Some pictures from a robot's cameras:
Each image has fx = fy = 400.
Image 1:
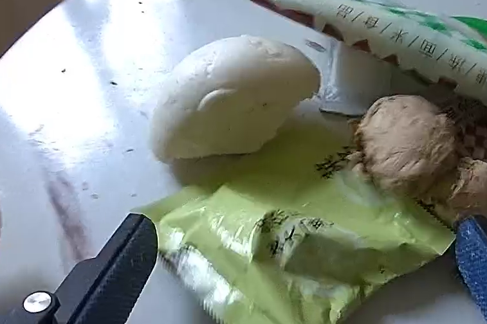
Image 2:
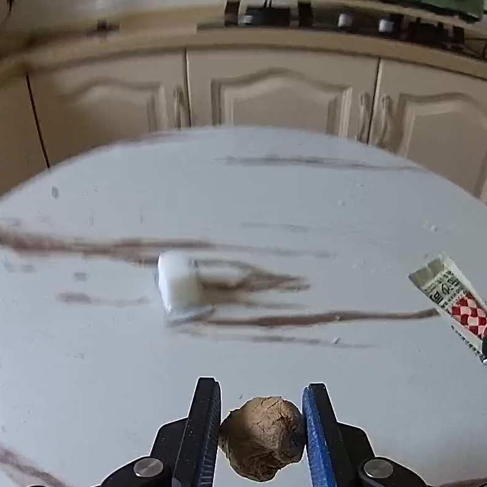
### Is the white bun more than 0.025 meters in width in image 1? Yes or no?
yes

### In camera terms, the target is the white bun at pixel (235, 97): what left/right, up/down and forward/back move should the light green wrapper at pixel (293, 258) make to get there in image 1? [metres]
left: 0.018, up: 0.042 and forward: 0.025

